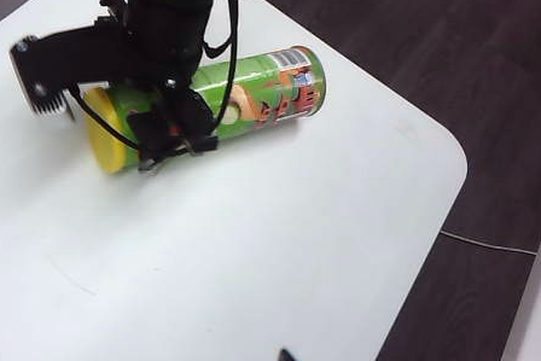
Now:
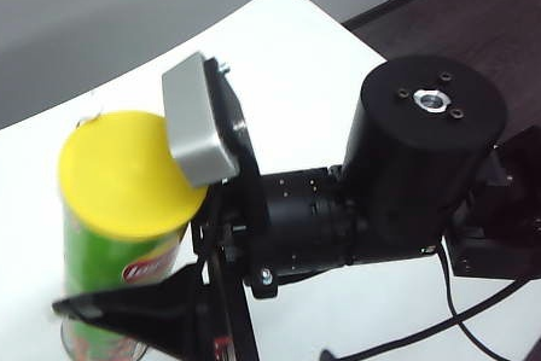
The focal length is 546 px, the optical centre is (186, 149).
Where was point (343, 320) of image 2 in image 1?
[235, 289]
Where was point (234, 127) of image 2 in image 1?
moved
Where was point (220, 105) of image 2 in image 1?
moved
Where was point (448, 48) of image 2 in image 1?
out of view
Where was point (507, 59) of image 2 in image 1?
out of view
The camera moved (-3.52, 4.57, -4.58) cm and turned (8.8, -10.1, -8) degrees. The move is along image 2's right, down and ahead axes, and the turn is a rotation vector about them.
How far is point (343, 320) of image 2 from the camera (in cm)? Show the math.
In image 1: (235, 289)
Lens distortion: small
With the camera's turn undone = (235, 289) rotated by (-8.8, 10.1, 8) degrees = (312, 402)
Disparity in y = 402 − 320 = 82 px
Pixels from centre = 402 − 149 = 253 px
Depth = (focal length × move down − pixels from centre × move ahead) / disparity = (546 × 4.57 − 253 × (-4.58)) / 82 = (2495.22 − (-1158.74)) / 82 = 3653.96 / 82 = 44.6 cm
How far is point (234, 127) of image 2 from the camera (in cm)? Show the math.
In image 1: it moved, so can't triangulate
Depth by eye ≈ 22.6 cm
